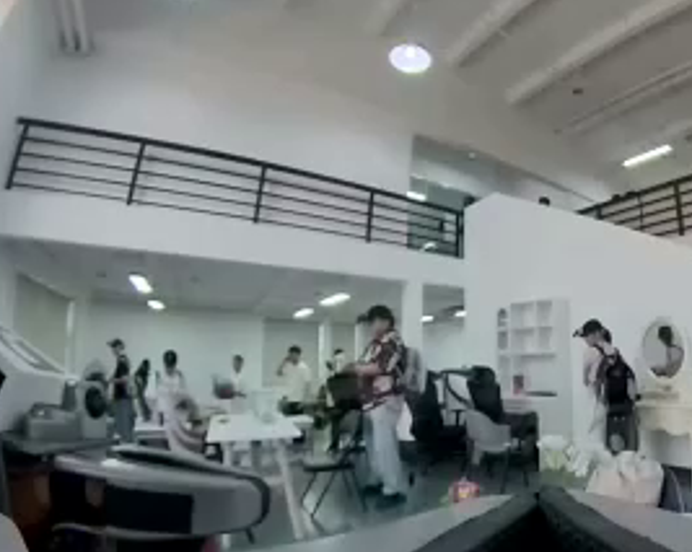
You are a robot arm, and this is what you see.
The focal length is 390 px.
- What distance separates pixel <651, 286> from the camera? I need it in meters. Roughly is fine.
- It's about 2.88 m away.
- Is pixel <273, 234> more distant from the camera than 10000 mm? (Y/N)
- N
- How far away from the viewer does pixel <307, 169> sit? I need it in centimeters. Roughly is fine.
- I'd estimate 568 cm.
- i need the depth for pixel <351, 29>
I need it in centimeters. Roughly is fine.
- The camera is 616 cm from pixel <351, 29>.
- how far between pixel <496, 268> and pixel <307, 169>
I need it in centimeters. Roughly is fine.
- Close to 293 cm.
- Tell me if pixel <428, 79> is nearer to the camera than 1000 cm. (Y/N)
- Y
